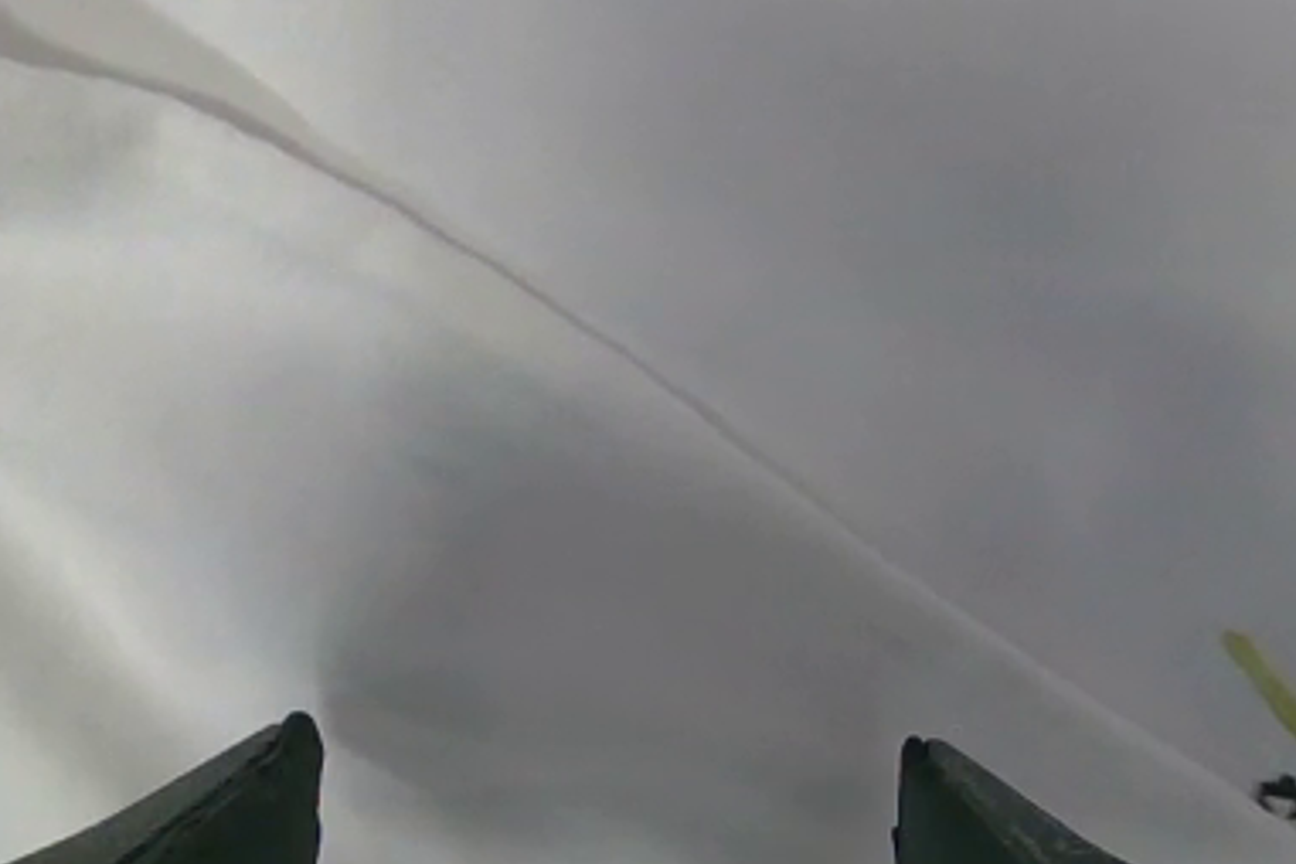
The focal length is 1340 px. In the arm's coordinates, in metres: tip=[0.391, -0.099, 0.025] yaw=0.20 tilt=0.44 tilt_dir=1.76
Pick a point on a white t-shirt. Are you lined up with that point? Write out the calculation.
White t-shirt: pixel (637, 297)
Where the gripper would land: (610, 700)
Offset right in the image ≈ 0.004 m
Offset up in the image ≈ 0.049 m
Image right, in the arm's axes = (cos(yaw), sin(yaw)) = (cos(0.20), sin(0.20)) = (0.980, 0.199)
Image up, in the arm's axes = (-sin(yaw), cos(yaw)) = (-0.199, 0.980)
Move = offset right * image right + offset up * image up = 0.004 * (0.980, 0.199) + 0.049 * (-0.199, 0.980) = (-0.006, 0.049) m
New position = tip + move = (0.391, -0.099) + (-0.006, 0.049) = (0.385, -0.050) m
Distance to move = sqrt((-0.006)^2 + 0.049^2) = 0.049 m
Lined up (within 0.02 m)? 0.049 >= 0.02, so no
